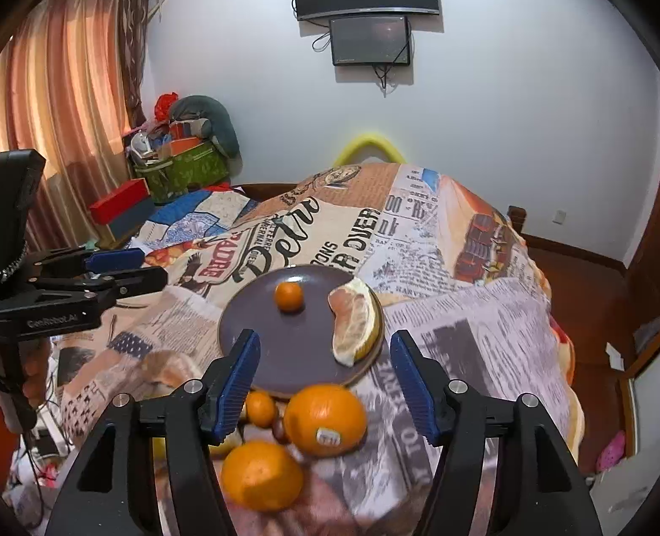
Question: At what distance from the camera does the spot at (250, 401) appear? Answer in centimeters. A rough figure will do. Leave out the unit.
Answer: 21

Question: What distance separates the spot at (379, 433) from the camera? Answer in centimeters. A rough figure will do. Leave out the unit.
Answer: 20

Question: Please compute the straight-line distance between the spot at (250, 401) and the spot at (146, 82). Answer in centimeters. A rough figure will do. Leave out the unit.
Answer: 240

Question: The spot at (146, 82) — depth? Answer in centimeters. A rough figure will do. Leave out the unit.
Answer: 130

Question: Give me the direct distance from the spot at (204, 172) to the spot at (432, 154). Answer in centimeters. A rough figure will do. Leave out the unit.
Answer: 137

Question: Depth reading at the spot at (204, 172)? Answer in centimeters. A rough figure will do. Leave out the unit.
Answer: 146

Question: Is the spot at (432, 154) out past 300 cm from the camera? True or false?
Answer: False

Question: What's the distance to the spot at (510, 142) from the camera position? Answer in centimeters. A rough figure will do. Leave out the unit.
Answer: 103

